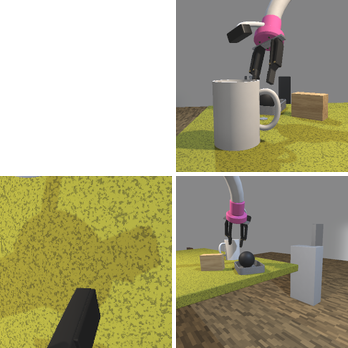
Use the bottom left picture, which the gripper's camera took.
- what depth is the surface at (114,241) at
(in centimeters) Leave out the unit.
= 21.8
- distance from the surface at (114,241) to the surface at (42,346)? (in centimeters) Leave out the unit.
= 14.0
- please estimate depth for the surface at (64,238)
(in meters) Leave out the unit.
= 0.245
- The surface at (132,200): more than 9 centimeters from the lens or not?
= Yep.
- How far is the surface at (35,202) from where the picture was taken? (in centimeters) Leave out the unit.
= 26.1
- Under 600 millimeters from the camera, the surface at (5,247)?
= Yep.
